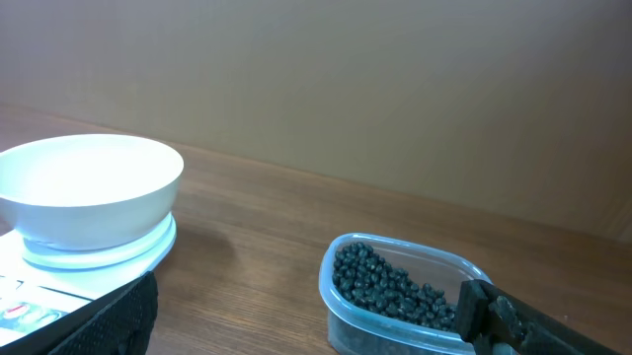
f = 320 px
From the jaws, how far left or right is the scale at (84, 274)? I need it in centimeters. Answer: left 21.1
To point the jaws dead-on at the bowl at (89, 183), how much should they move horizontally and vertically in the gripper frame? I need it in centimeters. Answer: left 26.6; down 9.2
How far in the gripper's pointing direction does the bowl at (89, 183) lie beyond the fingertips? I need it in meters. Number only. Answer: 0.265
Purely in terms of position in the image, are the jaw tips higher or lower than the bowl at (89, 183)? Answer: lower
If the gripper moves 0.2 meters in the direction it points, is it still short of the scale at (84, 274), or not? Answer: nope
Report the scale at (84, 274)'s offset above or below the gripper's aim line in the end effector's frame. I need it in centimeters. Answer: down 13.2
